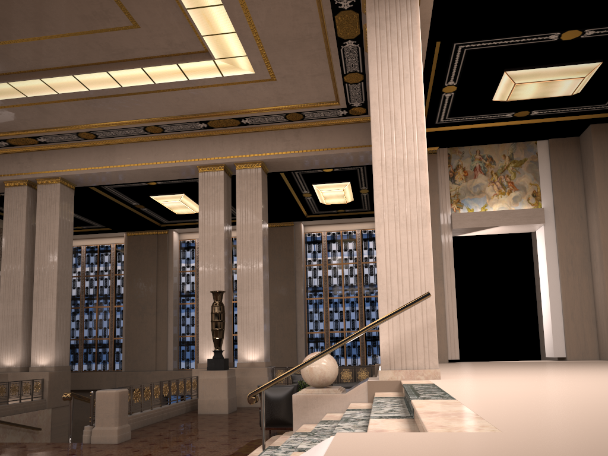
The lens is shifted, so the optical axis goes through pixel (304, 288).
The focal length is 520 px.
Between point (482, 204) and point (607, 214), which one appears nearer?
point (607, 214)

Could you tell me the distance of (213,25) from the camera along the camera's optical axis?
958 centimetres

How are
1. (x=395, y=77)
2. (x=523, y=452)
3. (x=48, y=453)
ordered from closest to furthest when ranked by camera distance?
(x=523, y=452) → (x=395, y=77) → (x=48, y=453)

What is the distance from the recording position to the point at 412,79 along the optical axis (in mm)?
6840

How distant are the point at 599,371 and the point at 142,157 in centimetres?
1196

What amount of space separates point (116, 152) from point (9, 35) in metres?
4.57

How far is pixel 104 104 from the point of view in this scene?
41.0 feet

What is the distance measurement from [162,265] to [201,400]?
34.8 feet

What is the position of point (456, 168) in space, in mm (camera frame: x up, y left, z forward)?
(2989, -3821, 13124)

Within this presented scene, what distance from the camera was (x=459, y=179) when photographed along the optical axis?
13079 millimetres

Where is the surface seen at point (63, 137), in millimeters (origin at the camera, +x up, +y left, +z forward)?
(4068, 6504, 14130)

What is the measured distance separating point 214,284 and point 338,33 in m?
6.76

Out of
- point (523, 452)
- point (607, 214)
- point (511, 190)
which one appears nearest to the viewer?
point (523, 452)

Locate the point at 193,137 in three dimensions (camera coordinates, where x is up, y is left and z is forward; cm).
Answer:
(404, 297, 1404)

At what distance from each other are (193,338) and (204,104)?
11.0 meters

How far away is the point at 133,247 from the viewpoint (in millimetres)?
21383

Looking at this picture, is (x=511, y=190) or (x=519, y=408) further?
(x=511, y=190)

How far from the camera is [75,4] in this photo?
9109mm

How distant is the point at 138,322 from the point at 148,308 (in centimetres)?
71

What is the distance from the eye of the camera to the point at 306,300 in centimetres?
2073

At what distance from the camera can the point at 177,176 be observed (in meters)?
14.8

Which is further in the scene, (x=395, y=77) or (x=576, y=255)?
(x=576, y=255)

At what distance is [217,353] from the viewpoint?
1208 cm
